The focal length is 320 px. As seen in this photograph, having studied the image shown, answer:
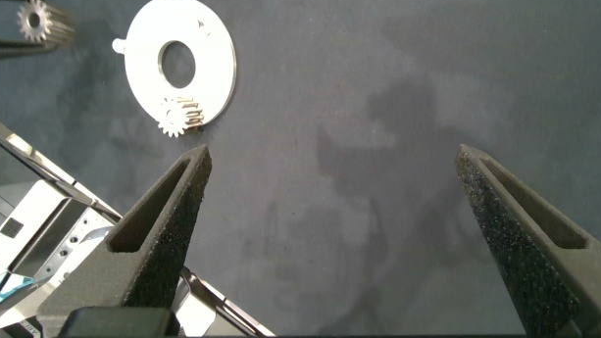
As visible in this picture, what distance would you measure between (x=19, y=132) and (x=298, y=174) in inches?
16.67

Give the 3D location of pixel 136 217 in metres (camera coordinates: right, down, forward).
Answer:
(-0.045, 0.013, 0.088)

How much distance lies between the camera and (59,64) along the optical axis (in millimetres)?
407

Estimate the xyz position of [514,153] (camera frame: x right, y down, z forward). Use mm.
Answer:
(187, -14, 275)

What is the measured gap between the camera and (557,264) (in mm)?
73

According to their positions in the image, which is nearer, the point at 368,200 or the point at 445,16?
the point at 445,16

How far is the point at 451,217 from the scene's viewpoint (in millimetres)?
304

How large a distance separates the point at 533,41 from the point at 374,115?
138mm

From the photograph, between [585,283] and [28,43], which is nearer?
[585,283]

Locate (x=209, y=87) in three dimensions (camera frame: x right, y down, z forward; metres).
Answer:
(-0.097, -0.087, 0.340)

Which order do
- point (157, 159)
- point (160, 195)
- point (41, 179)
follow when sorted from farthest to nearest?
point (41, 179)
point (157, 159)
point (160, 195)

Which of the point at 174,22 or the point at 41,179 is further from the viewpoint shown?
the point at 41,179

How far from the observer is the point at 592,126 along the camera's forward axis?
0.834 ft

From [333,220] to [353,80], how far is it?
14.6cm

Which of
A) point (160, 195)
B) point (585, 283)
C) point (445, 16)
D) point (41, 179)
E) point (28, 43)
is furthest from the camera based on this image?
point (41, 179)

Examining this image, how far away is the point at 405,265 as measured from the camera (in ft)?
1.080

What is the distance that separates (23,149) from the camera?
53.8 cm

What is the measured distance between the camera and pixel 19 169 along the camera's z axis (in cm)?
52.8

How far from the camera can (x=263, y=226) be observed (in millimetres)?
371

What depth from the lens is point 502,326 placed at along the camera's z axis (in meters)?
0.313

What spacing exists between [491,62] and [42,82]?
528 mm

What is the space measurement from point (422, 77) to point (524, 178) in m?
0.127

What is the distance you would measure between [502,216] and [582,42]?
246mm
